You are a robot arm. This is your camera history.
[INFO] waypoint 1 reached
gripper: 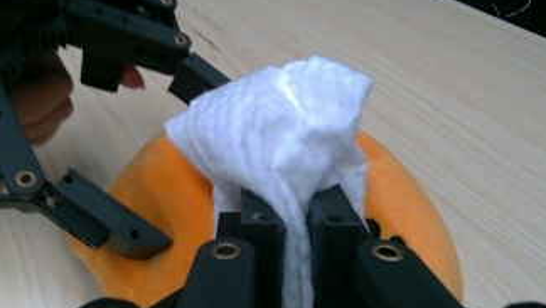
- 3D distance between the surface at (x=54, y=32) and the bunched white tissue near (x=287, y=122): 115 mm
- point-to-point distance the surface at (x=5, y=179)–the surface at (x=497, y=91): 381 mm
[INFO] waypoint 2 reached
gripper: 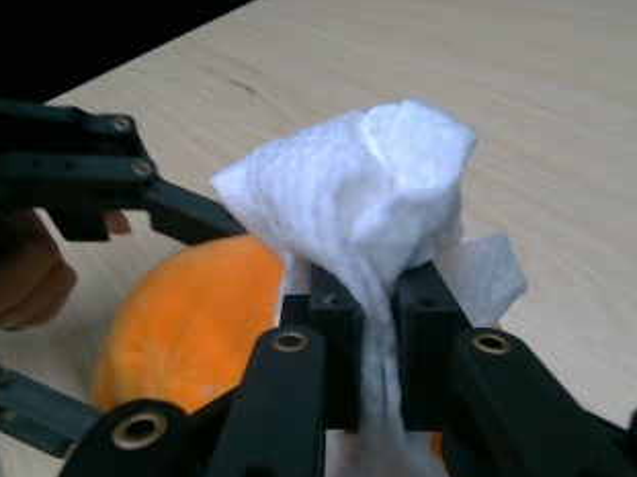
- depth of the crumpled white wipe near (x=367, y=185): 86 mm
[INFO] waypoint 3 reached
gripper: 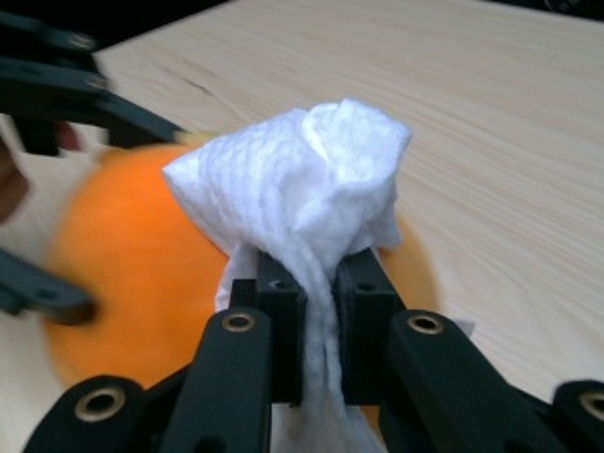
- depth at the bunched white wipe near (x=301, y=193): 87 mm
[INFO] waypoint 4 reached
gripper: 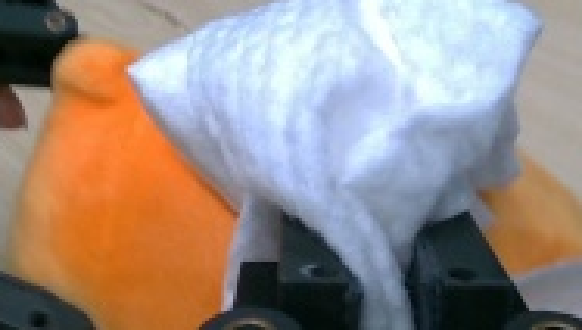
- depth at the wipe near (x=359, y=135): 85 mm
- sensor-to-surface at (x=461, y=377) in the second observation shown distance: 65 mm
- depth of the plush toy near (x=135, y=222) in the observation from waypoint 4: 105 mm
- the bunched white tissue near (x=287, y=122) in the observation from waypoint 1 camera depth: 87 mm
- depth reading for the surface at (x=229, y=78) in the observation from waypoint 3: 406 mm
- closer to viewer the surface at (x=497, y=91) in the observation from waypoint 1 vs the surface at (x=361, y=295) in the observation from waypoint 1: the surface at (x=361, y=295) in the observation from waypoint 1
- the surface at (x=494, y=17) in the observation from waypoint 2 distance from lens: 409 mm
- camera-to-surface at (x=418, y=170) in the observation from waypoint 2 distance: 87 mm
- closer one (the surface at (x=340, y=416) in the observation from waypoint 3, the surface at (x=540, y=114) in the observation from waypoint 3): the surface at (x=340, y=416) in the observation from waypoint 3
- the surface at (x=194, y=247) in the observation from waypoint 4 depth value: 102 mm
